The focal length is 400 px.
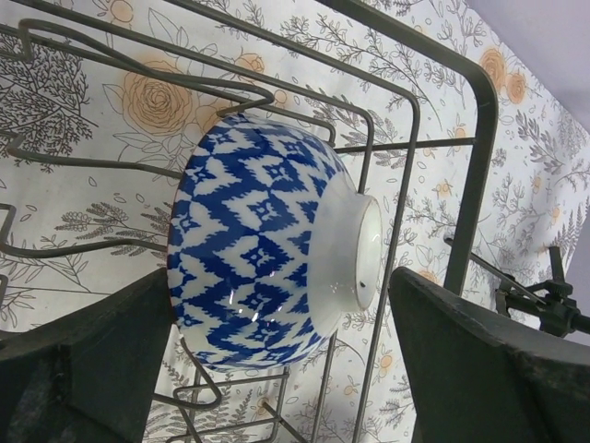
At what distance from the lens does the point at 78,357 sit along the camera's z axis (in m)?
0.078

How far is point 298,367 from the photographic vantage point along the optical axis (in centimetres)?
28.9

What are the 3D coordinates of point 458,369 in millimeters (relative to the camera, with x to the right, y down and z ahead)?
(37, 34, 91)

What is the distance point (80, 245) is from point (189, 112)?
91 millimetres

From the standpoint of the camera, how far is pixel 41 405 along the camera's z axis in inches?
2.62

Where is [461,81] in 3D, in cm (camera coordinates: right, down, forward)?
(13.8, -11.6, 33.4)

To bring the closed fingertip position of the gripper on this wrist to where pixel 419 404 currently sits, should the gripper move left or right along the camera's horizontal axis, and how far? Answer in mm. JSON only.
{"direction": "right", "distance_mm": 42}

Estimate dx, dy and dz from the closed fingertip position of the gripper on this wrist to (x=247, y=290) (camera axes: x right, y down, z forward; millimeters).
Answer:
(-8, -1, -41)

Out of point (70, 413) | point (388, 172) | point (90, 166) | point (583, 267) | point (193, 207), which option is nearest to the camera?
point (70, 413)

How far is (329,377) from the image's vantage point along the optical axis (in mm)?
307

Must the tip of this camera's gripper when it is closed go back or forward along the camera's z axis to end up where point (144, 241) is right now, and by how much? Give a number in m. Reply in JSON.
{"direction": "forward", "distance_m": 0.068}

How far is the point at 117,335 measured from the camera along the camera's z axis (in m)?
0.097

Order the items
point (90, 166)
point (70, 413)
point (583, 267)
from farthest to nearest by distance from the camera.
1. point (583, 267)
2. point (90, 166)
3. point (70, 413)

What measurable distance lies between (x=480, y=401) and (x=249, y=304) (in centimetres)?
5.9

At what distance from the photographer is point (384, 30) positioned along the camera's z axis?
15.5 cm

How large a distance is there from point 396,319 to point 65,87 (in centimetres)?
18.2

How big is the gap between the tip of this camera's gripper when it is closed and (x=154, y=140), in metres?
0.114

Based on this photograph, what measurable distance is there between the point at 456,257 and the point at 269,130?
10.7 centimetres

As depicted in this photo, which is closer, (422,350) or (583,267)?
(422,350)

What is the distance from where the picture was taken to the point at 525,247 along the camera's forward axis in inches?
16.86

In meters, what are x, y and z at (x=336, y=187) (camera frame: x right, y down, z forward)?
(0.012, -0.010, 0.122)

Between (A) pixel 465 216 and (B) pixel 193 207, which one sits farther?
(A) pixel 465 216

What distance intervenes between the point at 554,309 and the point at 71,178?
379mm

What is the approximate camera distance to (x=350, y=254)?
11.6cm

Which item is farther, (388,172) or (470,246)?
(388,172)

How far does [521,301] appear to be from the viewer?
38.0cm

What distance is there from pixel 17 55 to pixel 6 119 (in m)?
0.029
